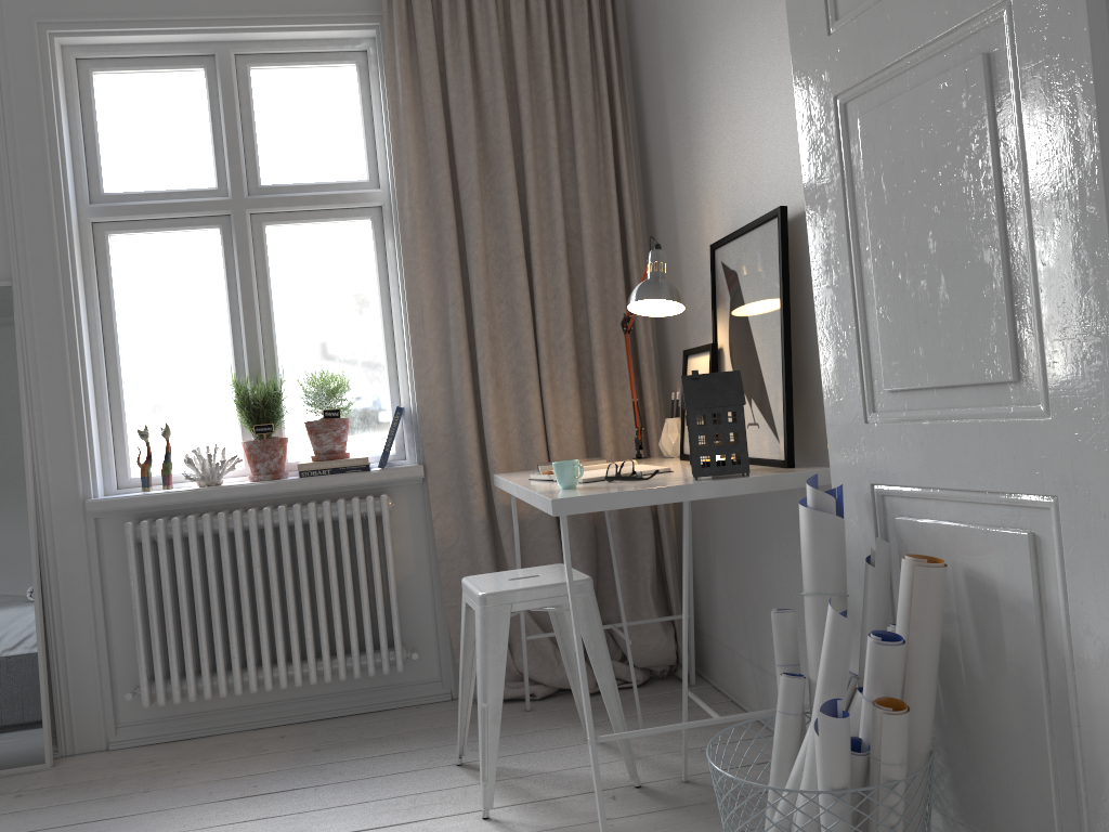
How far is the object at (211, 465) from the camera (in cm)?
321.6
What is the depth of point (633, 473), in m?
2.33
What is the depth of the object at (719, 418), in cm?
220.8
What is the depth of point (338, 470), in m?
3.29
